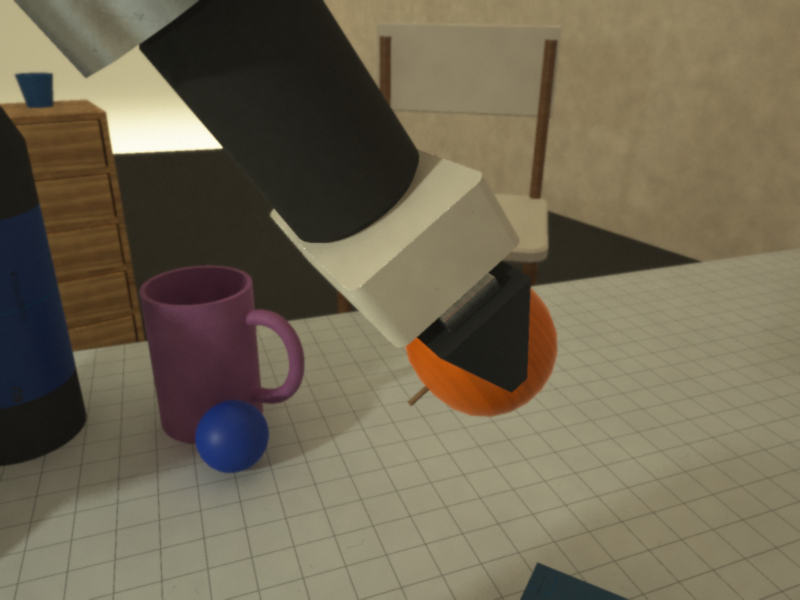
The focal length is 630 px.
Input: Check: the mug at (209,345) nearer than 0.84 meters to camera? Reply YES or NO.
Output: YES
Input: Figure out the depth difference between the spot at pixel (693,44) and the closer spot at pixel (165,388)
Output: roughly 1.943 meters
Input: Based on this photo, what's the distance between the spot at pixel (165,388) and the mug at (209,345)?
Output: roughly 0.045 meters
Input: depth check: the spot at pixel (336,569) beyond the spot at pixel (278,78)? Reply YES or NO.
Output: YES
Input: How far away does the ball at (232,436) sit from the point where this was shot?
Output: roughly 0.359 meters
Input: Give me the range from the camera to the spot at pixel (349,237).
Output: roughly 0.201 meters
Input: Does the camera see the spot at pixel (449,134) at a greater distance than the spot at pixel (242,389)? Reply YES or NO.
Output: YES
